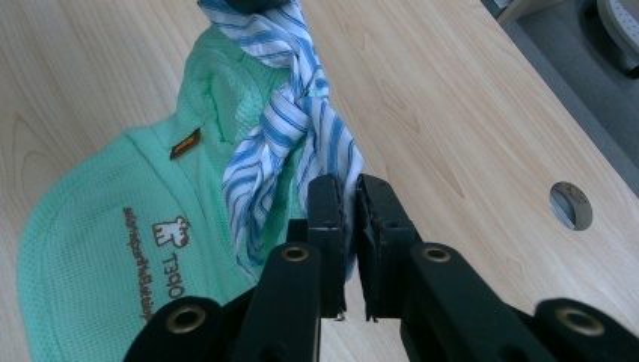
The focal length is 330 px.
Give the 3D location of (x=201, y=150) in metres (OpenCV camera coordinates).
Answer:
(-0.084, -0.022, 0.234)

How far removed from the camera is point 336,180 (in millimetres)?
87

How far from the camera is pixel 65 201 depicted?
0.713ft

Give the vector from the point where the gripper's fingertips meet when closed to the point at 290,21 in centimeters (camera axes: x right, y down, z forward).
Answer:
(-2.1, -7.1, 2.0)

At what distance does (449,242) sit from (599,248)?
15.6 centimetres

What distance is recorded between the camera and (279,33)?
0.427 ft

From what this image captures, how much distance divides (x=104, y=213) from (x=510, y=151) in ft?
1.146

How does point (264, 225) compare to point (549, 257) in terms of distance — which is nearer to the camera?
point (264, 225)

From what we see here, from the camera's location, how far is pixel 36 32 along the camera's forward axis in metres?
0.253

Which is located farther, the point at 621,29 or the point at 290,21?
the point at 621,29

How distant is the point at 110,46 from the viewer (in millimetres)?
262

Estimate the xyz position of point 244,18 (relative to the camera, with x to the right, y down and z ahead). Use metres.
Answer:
(-0.031, -0.068, 0.138)

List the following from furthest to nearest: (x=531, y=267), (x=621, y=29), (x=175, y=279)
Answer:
(x=621, y=29) → (x=531, y=267) → (x=175, y=279)

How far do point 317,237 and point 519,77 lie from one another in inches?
15.07

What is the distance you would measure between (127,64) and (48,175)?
10.3 cm

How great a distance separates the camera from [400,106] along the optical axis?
1.006ft

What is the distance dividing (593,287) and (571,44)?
1.413 metres

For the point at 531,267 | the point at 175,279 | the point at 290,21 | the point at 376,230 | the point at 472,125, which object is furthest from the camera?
the point at 472,125

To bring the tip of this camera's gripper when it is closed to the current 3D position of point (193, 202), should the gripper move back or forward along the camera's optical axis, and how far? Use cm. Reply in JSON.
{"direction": "forward", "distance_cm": 12.0}

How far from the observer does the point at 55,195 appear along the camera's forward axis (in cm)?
21.7

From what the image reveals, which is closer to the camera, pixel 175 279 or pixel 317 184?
pixel 317 184

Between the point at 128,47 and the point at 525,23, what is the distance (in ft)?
4.884

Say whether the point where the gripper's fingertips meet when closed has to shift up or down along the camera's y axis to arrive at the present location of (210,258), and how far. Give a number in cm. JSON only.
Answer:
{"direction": "down", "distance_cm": 4.7}

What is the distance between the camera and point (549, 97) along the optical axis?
0.357 metres

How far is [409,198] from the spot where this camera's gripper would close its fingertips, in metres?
0.177

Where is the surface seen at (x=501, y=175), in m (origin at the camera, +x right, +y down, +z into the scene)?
(0.171, -0.005, 0.306)

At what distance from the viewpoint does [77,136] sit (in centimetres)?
23.3
